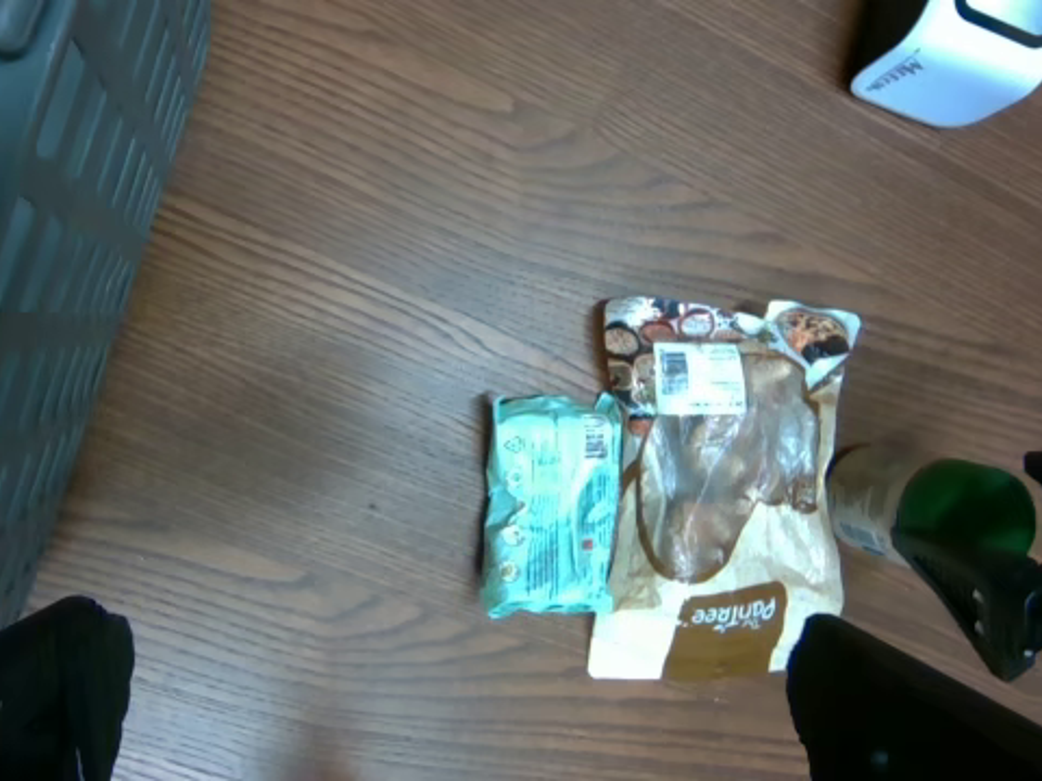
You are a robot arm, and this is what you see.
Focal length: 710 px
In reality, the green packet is 7 cm wide.
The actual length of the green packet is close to 11 cm.
